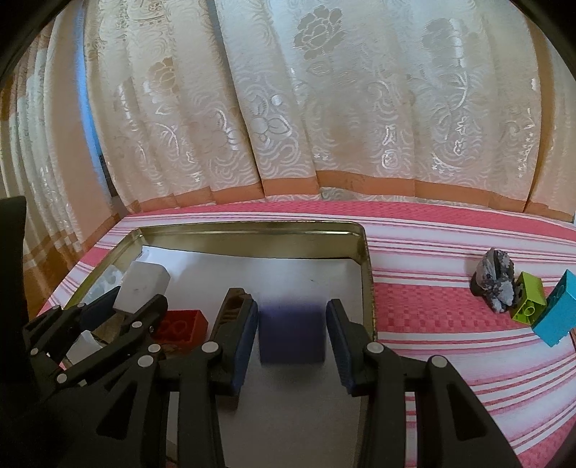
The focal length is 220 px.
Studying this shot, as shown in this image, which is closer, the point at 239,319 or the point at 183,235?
the point at 239,319

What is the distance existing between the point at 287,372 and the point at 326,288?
0.080 meters

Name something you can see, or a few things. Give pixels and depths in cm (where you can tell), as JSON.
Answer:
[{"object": "blue brick", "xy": [556, 311]}, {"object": "purple block", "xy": [292, 335], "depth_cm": 13.9}]

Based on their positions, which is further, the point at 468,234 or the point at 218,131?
the point at 218,131

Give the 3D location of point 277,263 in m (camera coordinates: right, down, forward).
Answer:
(-0.013, 0.016, 0.222)

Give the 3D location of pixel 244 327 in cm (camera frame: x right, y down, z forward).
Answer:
(-2.0, 3.5, 9.2)

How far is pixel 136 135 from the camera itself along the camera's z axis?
0.305 metres

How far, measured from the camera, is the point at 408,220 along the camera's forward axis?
27.0cm

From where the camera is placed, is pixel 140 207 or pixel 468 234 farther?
pixel 140 207

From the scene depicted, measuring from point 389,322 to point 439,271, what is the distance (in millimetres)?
87

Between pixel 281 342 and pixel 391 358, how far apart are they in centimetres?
8.4

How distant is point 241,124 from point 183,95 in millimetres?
113

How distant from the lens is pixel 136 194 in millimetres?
408

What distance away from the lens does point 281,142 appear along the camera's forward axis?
28.3cm

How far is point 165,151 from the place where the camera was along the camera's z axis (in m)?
0.329

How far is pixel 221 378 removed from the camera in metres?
0.065

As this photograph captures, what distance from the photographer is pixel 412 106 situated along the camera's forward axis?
22.5 cm

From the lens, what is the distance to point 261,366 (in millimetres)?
138
